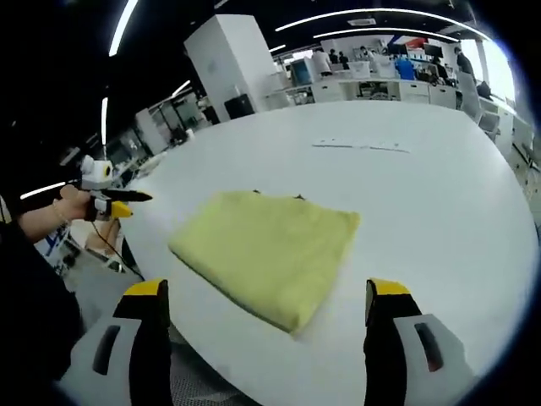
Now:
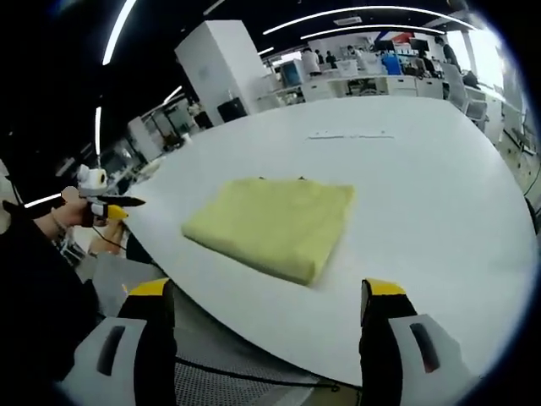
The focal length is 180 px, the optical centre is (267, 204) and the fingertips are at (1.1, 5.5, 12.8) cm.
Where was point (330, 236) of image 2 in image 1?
[323, 279]
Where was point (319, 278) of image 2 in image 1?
[305, 327]
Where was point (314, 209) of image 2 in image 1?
[310, 239]
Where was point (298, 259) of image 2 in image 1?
[285, 302]
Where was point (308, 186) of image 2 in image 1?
[305, 208]
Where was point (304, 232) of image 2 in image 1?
[296, 268]
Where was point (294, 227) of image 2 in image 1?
[285, 259]
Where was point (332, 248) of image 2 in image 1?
[325, 294]
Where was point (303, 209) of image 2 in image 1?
[297, 237]
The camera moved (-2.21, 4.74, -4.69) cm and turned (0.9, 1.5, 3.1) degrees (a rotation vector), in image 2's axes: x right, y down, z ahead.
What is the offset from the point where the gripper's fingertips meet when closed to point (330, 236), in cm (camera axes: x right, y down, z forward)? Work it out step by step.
Match in image 1: (323, 279)
Lens distortion: too large to triangulate
Depth ≈ 26.4 cm
Right of the camera ≈ 9.8 cm
Down from the camera ≈ 5.0 cm
From the fingertips = (right, down, depth) - fingertips = (9.8, 5.0, 26.4) - (1.1, 5.5, 12.8) = (8.7, -0.5, 13.6) cm
If I closed now, would that point be between the fingertips? no
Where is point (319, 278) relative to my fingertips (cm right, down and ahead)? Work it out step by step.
Match in image 1: (305, 327)
Lens distortion: too large to triangulate
Depth ≈ 22.6 cm
Right of the camera ≈ 7.2 cm
Down from the camera ≈ 10.3 cm
From the fingertips = (right, down, depth) - fingertips = (7.2, 10.3, 22.6) - (1.1, 5.5, 12.8) = (6.1, 4.8, 9.8) cm
If I closed now, would that point be between the fingertips? no
